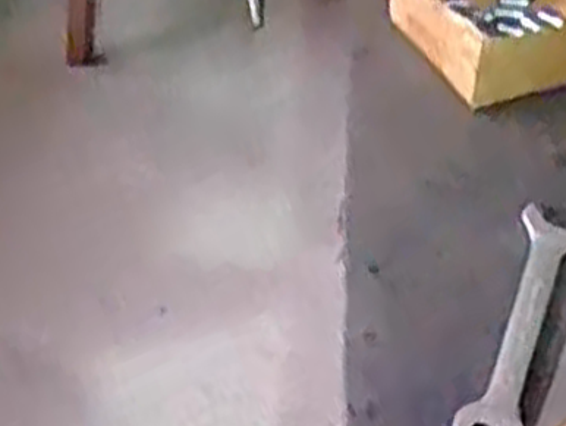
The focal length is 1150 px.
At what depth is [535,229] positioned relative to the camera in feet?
2.099

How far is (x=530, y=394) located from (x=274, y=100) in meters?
1.275

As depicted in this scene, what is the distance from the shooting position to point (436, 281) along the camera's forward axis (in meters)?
0.613

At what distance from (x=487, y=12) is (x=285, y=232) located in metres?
0.817

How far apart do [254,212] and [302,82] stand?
0.250m

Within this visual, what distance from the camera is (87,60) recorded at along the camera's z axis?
68.92 inches

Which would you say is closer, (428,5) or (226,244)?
(428,5)

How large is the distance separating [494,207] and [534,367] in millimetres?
116

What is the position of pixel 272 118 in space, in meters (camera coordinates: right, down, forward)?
(-0.017, -0.145, 1.754)

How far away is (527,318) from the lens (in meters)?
0.592

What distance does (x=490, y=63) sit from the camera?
0.700 meters

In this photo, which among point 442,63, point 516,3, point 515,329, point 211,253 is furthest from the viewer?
point 211,253

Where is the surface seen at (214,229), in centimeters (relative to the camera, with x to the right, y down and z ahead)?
(-9.6, 2.4, 162.2)

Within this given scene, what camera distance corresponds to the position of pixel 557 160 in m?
0.688

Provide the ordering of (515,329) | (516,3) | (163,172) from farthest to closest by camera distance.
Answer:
1. (163,172)
2. (516,3)
3. (515,329)

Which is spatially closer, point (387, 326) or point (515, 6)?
point (387, 326)

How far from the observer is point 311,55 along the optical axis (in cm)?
176.4

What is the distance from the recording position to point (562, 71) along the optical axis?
73.8cm

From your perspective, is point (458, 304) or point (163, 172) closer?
point (458, 304)

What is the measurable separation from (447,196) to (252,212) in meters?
0.968

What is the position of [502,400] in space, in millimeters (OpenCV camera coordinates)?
(104, 89, 552)

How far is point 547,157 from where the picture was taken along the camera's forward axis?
691 mm

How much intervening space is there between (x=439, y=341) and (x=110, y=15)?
1727 millimetres
